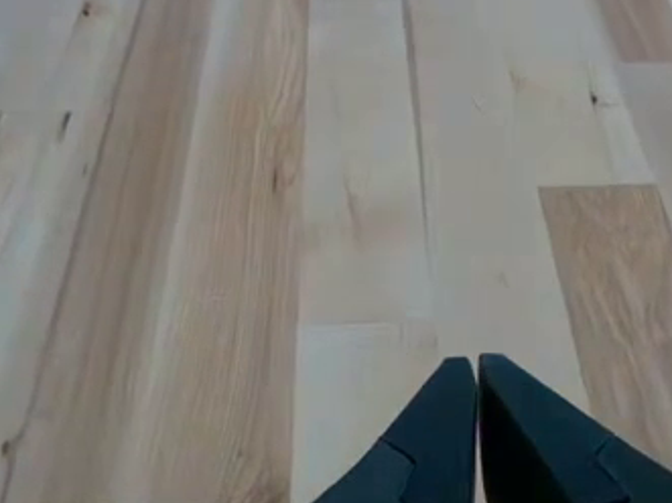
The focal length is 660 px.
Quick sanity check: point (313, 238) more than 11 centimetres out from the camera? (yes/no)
yes
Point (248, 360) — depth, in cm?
19.9 centimetres
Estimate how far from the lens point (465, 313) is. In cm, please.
20.4 centimetres
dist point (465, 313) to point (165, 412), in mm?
93 millimetres
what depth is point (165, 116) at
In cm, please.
26.8 centimetres
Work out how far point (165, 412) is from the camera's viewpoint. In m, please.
0.190 metres
